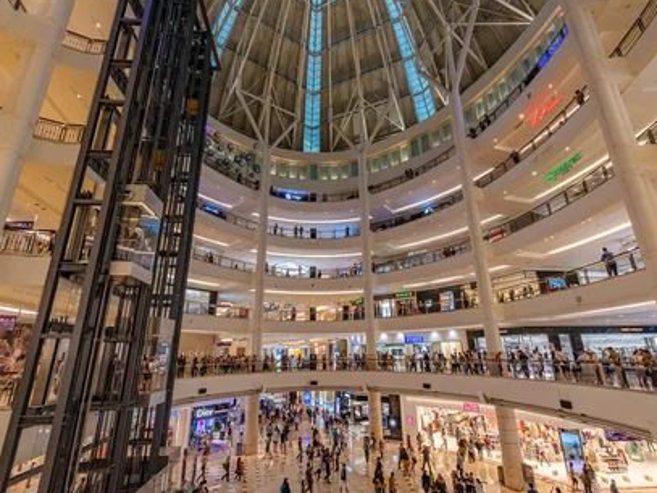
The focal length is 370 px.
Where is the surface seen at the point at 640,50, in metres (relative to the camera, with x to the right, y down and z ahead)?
(11.15, -7.01, 13.03)

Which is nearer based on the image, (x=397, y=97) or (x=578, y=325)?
(x=578, y=325)

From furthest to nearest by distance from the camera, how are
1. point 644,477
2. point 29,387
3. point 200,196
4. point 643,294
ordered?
point 200,196 > point 644,477 > point 643,294 > point 29,387

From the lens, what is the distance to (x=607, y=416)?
12.0 m

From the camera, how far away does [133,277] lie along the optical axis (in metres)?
9.71

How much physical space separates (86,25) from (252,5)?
626 inches

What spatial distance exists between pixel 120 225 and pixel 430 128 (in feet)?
88.7

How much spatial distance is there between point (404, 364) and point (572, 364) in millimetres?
10318

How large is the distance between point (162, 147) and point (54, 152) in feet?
13.6

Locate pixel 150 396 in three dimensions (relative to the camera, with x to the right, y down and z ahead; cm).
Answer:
(-530, 446, 1120)

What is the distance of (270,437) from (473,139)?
24538 millimetres

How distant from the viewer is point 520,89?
21.0 m

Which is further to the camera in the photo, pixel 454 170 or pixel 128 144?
pixel 454 170

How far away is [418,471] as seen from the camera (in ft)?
68.5

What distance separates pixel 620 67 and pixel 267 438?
28.1m

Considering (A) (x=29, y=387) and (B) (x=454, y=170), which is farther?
(B) (x=454, y=170)

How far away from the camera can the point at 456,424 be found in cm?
2513

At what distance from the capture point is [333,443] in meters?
24.5

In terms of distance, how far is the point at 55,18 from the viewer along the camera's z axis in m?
12.8

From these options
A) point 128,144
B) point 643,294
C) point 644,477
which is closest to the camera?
point 128,144

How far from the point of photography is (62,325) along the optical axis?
10273mm

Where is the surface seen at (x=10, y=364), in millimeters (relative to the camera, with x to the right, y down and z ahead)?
(-13279, 4896, 15651)

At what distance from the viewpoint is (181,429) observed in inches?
956
